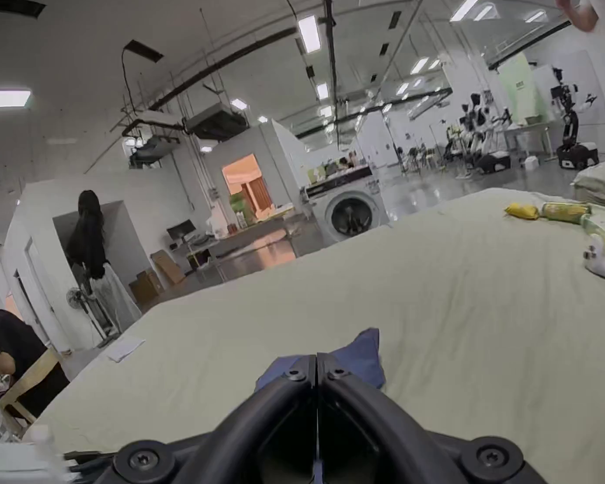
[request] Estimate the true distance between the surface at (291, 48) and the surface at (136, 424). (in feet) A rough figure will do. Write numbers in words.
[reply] Twenty-eight feet.
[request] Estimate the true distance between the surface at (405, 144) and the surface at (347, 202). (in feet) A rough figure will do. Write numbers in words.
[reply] Twenty-two feet.
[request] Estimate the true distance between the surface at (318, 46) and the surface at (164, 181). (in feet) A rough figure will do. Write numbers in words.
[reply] Seventeen feet.
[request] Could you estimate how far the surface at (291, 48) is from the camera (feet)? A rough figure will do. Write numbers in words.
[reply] Twenty feet.
